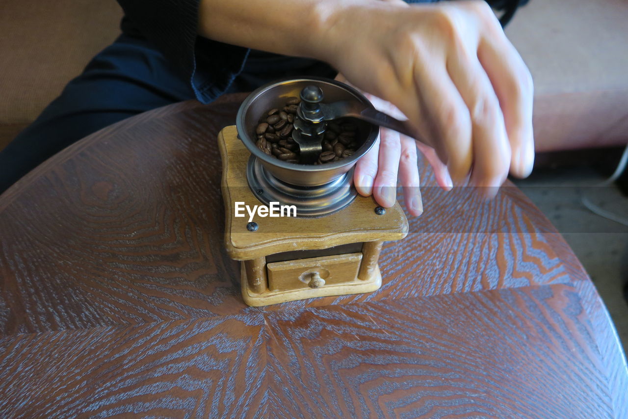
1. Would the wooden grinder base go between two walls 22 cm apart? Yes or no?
Yes
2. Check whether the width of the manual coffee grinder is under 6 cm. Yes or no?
No
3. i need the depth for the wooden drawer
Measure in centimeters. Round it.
46
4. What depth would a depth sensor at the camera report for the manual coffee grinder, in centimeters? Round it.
43
